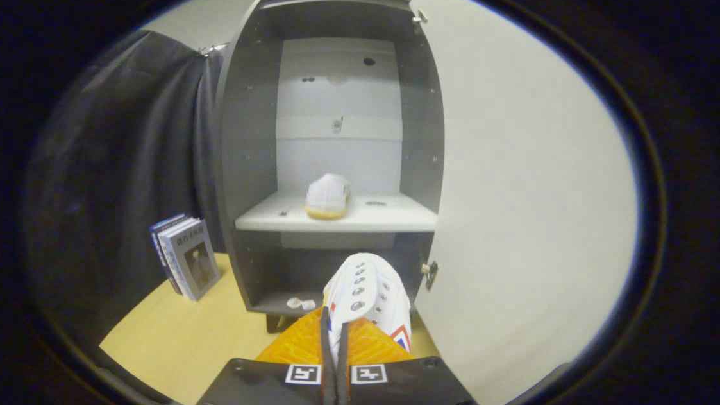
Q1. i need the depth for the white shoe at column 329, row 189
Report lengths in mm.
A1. 303 mm

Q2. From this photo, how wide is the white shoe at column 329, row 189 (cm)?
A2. 6.5 cm

